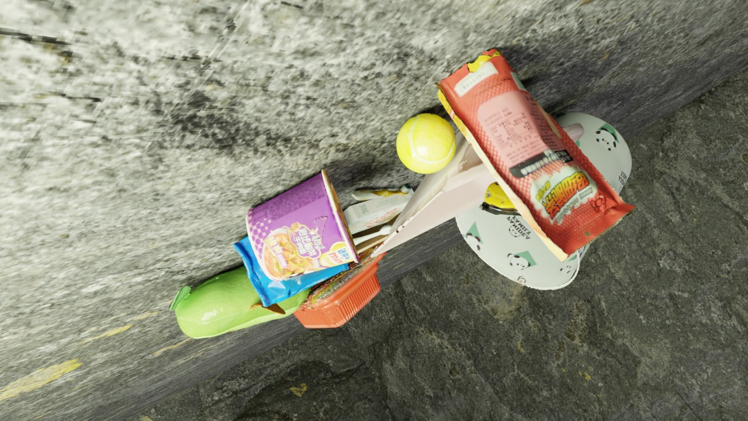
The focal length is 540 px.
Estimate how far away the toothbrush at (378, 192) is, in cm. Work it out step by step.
Edges: (351, 196), (412, 189)
Real size across the view ≈ 9.3 cm
Apparent size = sqrt((412 - 351)^2 + (196 - 189)^2) = 61 px
Depth = focal length * real size / apparent size = 540 * 9.3 / 61 = 82.3 cm
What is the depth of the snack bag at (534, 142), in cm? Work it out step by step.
Edges: (458, 69), (597, 237)
Real size across the view ≈ 21.2 cm
Apparent size = sqrt((597 - 458)^2 + (237 - 69)^2) = 218 px
Depth = focal length * real size / apparent size = 540 * 21.2 / 218 = 52.5 cm
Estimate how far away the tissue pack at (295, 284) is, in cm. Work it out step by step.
Edges: (262, 304), (347, 263)
Real size across the view ≈ 12.5 cm
Apparent size = sqrt((347 - 262)^2 + (304 - 263)^2) = 94 px
Depth = focal length * real size / apparent size = 540 * 12.5 / 94 = 71.8 cm
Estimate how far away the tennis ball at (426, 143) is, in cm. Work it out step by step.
Edges: (425, 113), (425, 174)
Real size across the view ≈ 6.7 cm
Apparent size = 174 - 113 = 61 px
Depth = focal length * real size / apparent size = 540 * 6.7 / 61 = 59.3 cm
